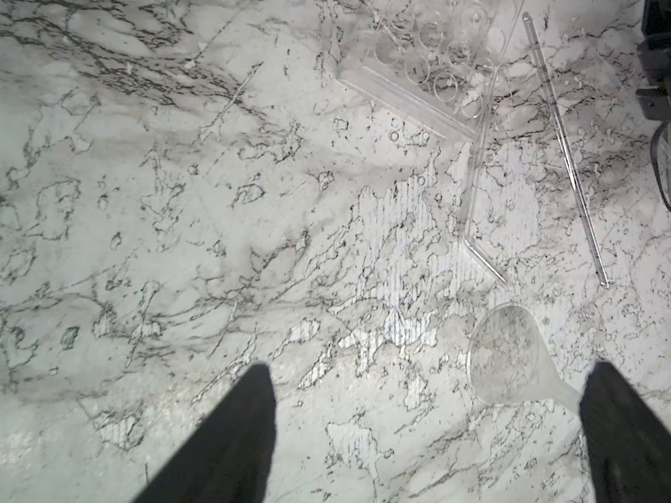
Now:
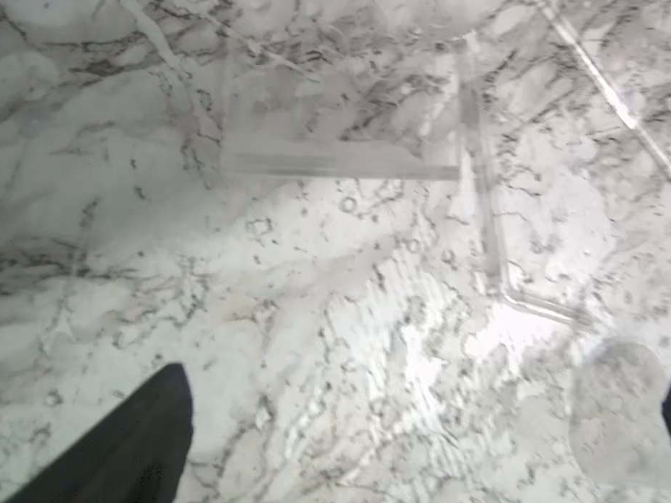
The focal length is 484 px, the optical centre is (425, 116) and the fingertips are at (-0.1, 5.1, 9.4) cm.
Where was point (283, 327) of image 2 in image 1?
[332, 192]
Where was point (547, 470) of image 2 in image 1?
[450, 369]
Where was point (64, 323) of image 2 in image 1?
[216, 127]
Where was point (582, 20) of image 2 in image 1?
[560, 90]
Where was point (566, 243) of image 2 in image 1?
[508, 225]
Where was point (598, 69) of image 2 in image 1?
[561, 125]
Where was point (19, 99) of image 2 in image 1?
out of view
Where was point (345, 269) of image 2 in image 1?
[378, 175]
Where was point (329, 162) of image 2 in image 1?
[398, 101]
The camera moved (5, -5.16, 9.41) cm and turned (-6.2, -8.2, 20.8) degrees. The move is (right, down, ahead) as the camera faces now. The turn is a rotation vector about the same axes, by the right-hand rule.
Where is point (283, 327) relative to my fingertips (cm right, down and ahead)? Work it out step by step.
Same point in image 1: (332, 192)
Lens distortion: small
Without the rotation = (332, 192) rotated by (6.2, 8.2, -20.8) degrees = (424, 154)
Shift in y = 154 - 327 = -173 px
Pixels from centre = 154 - 116 = 38 px
Depth = (focal length · move down - pixels from centre · move ahead) / shift = (484 · (-5.16) - 38 · 9.41) / (-173) = (-2497.44 - 357.58) / (-173) = -2855.02 / (-173) = 16.5 cm
Right of the camera ≈ -4.9 cm
Down from the camera ≈ 6.7 cm
From the fingertips = (right, down, depth) - fingertips = (-4.9, 6.7, 16.5) - (-0.1, 5.1, 9.4) = (-4.8, 1.6, 7.1) cm
Between the fingers? no
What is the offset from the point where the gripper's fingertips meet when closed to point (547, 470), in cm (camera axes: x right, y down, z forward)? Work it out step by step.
Same point in image 1: (450, 369)
Lens distortion: small
Without the rotation = (450, 369) rotated by (6.2, 8.2, -20.8) degrees = (594, 276)
Shift in y = 276 - 470 = -194 px
Pixels from centre = 276 - 116 = 160 px
Depth = (focal length · move down - pixels from centre · move ahead) / shift = (484 · (-5.16) - 160 · 9.41) / (-194) = (-2497.44 - 1505.6) / (-194) = -4003.04 / (-194) = 20.6 cm
Right of the camera ≈ 5.2 cm
Down from the camera ≈ 14.0 cm
From the fingertips = (right, down, depth) - fingertips = (5.2, 14.0, 20.6) - (-0.1, 5.1, 9.4) = (5.3, 8.9, 11.2) cm
Between the fingers? no
